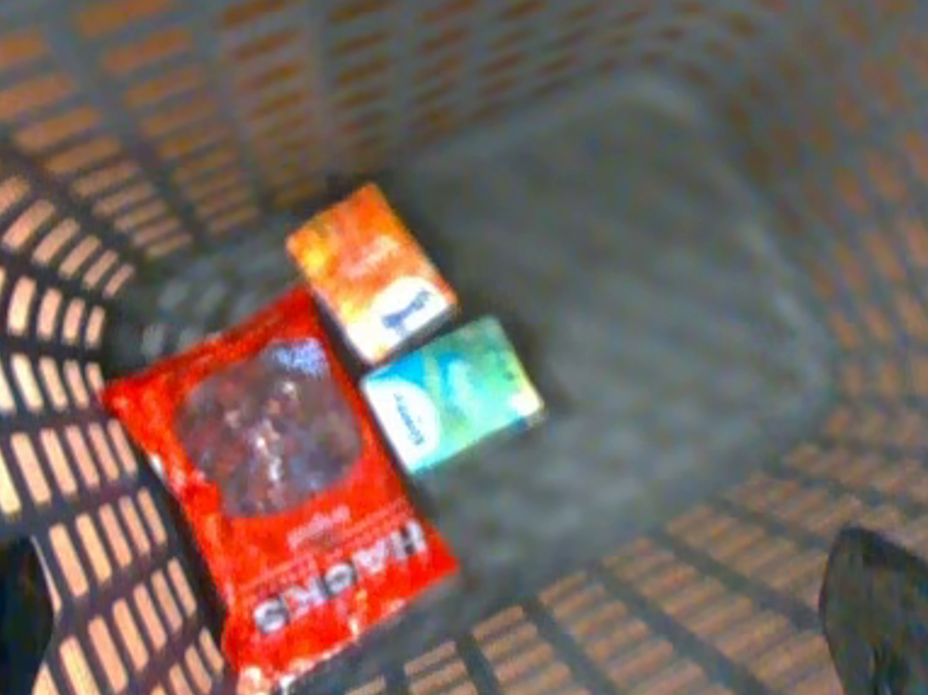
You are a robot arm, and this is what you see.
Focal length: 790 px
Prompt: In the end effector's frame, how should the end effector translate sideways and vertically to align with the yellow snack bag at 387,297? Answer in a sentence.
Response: To center the yellow snack bag at 387,297 on the tool axis, the gripper moves 0.026 m to the left and 0.101 m down.

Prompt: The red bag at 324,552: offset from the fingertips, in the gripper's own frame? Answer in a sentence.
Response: The TCP reaches the red bag at 324,552 after a tool-frame translation of 0.054 m to the left, 0.200 m down and 0.209 m forward.

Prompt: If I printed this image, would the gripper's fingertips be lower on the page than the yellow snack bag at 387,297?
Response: Yes.

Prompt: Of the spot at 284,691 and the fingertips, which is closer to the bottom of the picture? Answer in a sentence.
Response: The spot at 284,691 is closer to the bottom edge than the fingertips.

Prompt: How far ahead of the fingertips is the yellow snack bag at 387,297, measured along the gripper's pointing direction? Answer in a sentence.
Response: Projected onto the approach axis, the distance from the fingertips to the yellow snack bag at 387,297 comes to 0.280 m.

